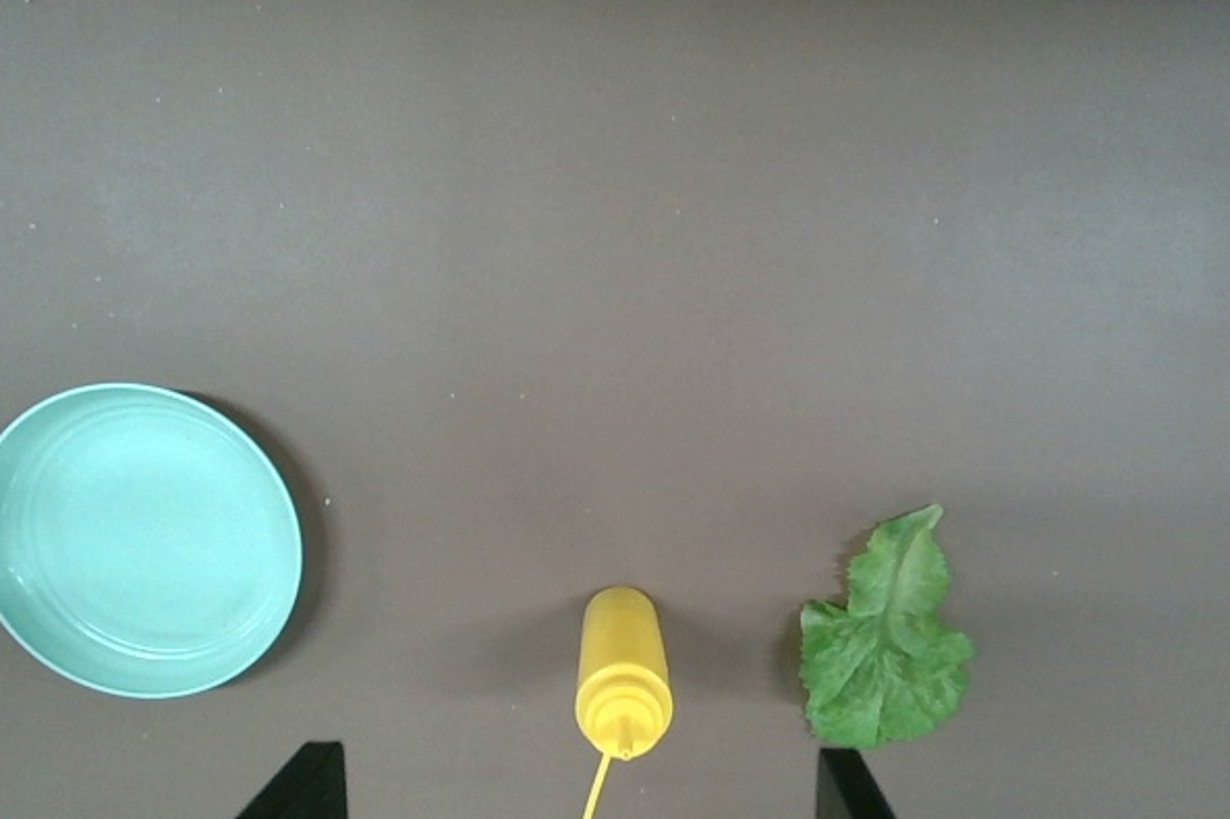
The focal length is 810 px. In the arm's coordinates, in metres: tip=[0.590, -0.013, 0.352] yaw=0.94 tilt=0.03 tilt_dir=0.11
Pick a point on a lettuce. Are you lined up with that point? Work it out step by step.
Lettuce: pixel (884, 637)
Going straight down, the gripper lands at: (606, 489)
Offset right in the picture ≈ 0.180 m
Offset up in the picture ≈ -0.100 m
Picture right, in the arm's axes = (cos(yaw), sin(yaw)) = (cos(0.94), sin(0.94)) = (0.590, 0.808)
Picture up, in the arm's axes = (-sin(yaw), cos(yaw)) = (-0.808, 0.590)
Move = offset right * picture right + offset up * picture up = 0.180 * (0.590, 0.808) + (-0.100) * (-0.808, 0.590) = (0.187, 0.086) m
Target = tip + move = (0.590, -0.013) + (0.187, 0.086) = (0.777, 0.073) m
Length of the move = sqrt(0.187^2 + 0.086^2) = 0.206 m
Lined up (within 0.02 m)? 0.206 >= 0.02, so no
